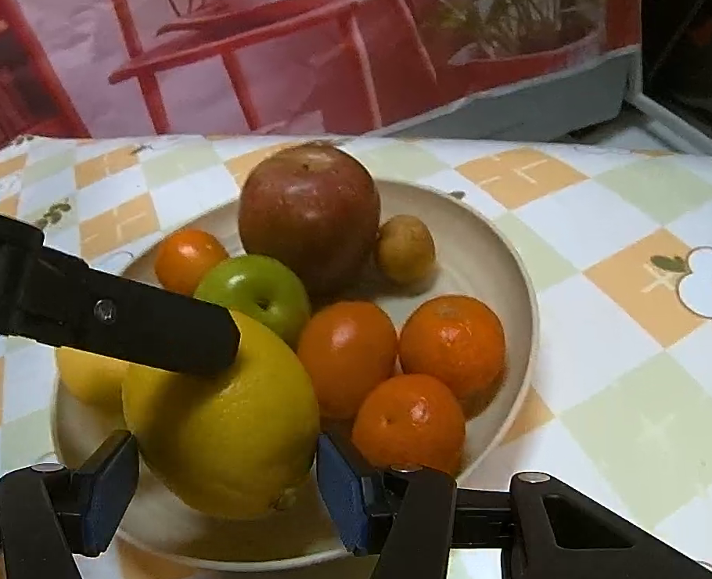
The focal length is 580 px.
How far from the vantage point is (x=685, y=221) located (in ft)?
0.83

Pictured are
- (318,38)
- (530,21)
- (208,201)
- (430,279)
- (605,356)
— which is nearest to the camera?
(605,356)

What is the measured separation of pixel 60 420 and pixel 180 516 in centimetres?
6.6

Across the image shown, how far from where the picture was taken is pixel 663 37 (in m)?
1.00

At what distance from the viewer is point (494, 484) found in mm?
184

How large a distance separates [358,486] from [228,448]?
3.6 cm

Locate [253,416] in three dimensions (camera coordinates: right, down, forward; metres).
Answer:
(-0.022, 0.028, 0.125)

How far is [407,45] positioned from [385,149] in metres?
0.58

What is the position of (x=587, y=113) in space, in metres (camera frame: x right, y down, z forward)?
(0.486, -0.349, 1.090)

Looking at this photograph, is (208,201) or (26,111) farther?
(26,111)

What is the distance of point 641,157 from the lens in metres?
0.30

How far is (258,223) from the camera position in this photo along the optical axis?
232mm

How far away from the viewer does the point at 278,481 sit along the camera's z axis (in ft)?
0.43

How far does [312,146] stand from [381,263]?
5.9cm

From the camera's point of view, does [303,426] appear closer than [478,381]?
Yes

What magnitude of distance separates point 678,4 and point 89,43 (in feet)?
3.47

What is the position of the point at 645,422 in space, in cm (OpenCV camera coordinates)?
(10.5, 4.5, 18.7)

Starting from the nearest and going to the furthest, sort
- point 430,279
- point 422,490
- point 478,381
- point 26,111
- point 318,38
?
point 422,490 < point 478,381 < point 430,279 < point 26,111 < point 318,38

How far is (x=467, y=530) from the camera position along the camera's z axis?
0.300 ft

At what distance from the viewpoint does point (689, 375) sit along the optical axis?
0.20 meters

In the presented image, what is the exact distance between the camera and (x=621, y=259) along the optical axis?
0.25m

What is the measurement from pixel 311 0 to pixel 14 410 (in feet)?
2.32

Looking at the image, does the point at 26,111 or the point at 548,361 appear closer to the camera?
the point at 548,361
